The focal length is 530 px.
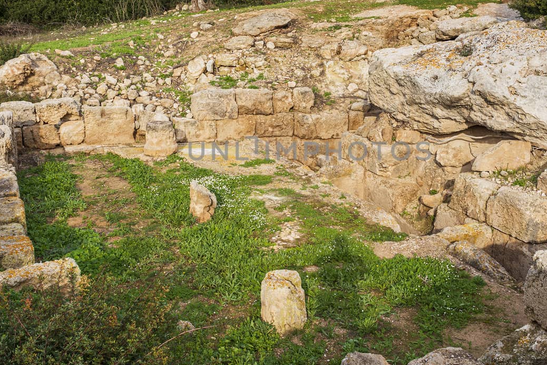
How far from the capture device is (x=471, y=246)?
315 inches

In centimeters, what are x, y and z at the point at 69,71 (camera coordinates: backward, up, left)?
(-1456, 300, 549)

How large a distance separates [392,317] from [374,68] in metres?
6.69

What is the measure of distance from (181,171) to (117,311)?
6319 millimetres

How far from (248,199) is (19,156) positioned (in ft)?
17.5

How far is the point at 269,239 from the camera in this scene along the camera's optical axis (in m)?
7.84

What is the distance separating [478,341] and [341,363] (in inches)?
70.6

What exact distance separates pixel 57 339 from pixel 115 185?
6.26 metres

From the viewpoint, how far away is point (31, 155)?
11.5m

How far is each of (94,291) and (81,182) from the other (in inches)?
234

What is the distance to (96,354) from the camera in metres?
4.03

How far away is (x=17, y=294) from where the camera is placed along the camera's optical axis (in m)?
5.47

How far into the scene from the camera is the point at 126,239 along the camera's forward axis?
775 cm

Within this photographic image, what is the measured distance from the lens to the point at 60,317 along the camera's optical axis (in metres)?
4.10

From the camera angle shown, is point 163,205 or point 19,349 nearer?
point 19,349

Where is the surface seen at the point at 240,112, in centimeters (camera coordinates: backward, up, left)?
(-1297, 172, 81)

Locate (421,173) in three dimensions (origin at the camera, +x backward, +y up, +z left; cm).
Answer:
(-1097, 18, -311)

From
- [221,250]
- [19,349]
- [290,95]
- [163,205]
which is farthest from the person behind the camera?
[290,95]

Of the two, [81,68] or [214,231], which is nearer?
[214,231]

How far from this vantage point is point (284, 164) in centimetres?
1171

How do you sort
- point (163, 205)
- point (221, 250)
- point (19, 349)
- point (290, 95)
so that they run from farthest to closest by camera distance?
point (290, 95), point (163, 205), point (221, 250), point (19, 349)

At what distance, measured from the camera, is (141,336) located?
167 inches
